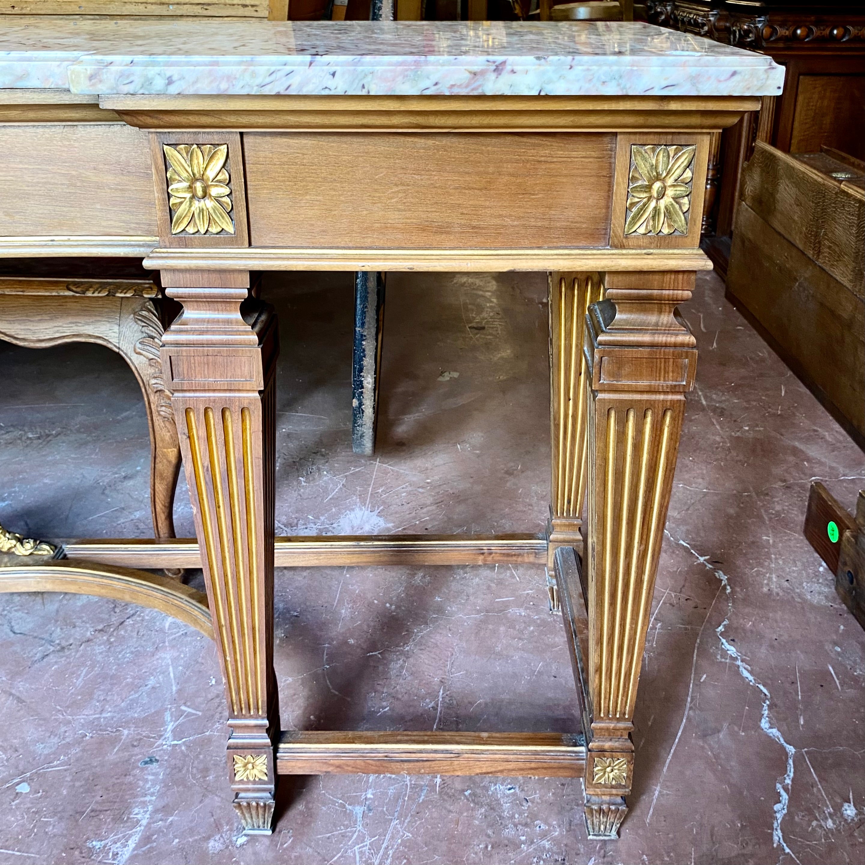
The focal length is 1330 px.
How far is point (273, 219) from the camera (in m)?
1.36
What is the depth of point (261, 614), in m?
1.57
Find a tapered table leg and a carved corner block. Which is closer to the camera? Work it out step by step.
Tapered table leg: pixel (231, 504), depth ≈ 150.3 cm
Carved corner block: pixel (200, 189), depth ≈ 134.4 cm
Compare the depths: 134.4 < 150.3
Closer to the camera: carved corner block
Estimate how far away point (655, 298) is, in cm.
139.7
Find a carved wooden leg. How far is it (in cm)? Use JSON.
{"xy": [626, 507], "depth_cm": 148.9}
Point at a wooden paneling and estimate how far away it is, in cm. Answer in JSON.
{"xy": [428, 189], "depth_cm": 134.5}
